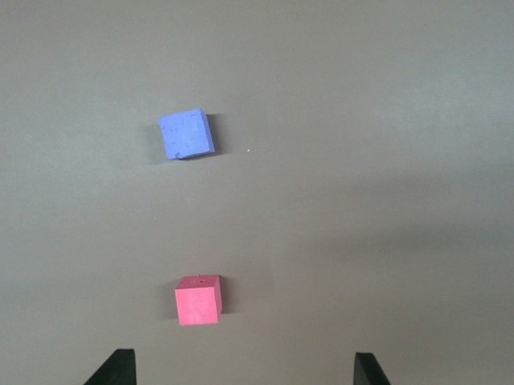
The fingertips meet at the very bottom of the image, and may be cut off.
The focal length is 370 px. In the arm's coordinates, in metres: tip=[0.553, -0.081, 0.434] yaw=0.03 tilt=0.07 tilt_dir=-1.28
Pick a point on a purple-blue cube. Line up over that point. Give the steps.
Purple-blue cube: pixel (187, 133)
Where the gripper would land: (257, 230)
Gap right in the image ≈ -0.093 m
Gap up in the image ≈ 0.148 m
Image right, in the arm's axes = (cos(yaw), sin(yaw)) = (cos(0.03), sin(0.03)) = (1.000, 0.030)
Image up, in the arm's axes = (-sin(yaw), cos(yaw)) = (-0.030, 1.000)
Move = gap right · image right + gap up · image up = -0.093 · (1.000, 0.030) + 0.148 · (-0.030, 1.000) = (-0.097, 0.145) m
New position = tip + move = (0.553, -0.081) + (-0.097, 0.145) = (0.456, 0.064) m
Distance to move = √((-0.097)² + 0.145²) = 0.174 m
Lined up already (within 0.02 m)? 0.174 ≥ 0.02, so no
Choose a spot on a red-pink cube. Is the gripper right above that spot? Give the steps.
Red-pink cube: pixel (197, 301)
Where the gripper would land: (257, 230)
Gap right in the image ≈ -0.093 m
Gap up in the image ≈ -0.099 m
Image right, in the arm's axes = (cos(yaw), sin(yaw)) = (cos(0.03), sin(0.03)) = (1.000, 0.030)
Image up, in the arm's axes = (-sin(yaw), cos(yaw)) = (-0.030, 1.000)
Move = gap right · image right + gap up · image up = -0.093 · (1.000, 0.030) + (-0.099) · (-0.030, 1.000) = (-0.090, -0.102) m
New position = tip + move = (0.553, -0.081) + (-0.090, -0.102) = (0.463, -0.183) m
Distance to move = √((-0.090)² + (-0.102)²) = 0.136 m
Lined up (within 0.02 m)? 0.136 ≥ 0.02, so no
